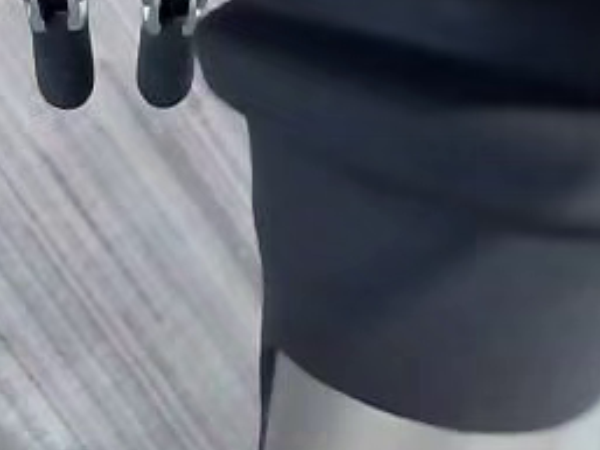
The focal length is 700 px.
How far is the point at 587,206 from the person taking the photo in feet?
0.198

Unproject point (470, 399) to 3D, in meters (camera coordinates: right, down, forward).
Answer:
(0.016, 0.017, 0.073)

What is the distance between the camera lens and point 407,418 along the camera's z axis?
0.245 feet

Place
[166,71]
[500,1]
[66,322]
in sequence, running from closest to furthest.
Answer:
1. [500,1]
2. [166,71]
3. [66,322]

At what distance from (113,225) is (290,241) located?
2.018 feet

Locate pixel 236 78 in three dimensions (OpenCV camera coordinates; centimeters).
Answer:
(-0.6, -1.4, 6.6)

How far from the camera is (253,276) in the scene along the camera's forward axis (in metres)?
0.751

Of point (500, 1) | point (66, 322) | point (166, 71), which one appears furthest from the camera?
point (66, 322)

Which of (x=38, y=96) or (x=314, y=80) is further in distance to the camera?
(x=38, y=96)

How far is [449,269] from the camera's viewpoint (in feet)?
0.214

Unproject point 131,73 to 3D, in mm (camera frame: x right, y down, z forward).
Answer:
(-173, -156, 701)

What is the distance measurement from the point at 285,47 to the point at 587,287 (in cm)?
3.4

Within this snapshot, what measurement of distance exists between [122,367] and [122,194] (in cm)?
16.5

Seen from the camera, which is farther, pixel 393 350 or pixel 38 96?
pixel 38 96

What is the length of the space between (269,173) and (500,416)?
0.034m

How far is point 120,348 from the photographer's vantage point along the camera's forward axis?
25.28 inches

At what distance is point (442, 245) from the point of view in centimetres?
6.4

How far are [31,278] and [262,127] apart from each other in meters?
0.588

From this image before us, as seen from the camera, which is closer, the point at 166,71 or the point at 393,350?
the point at 393,350

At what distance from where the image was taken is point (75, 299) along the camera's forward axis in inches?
24.56

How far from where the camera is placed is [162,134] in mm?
712

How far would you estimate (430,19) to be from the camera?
0.182 feet
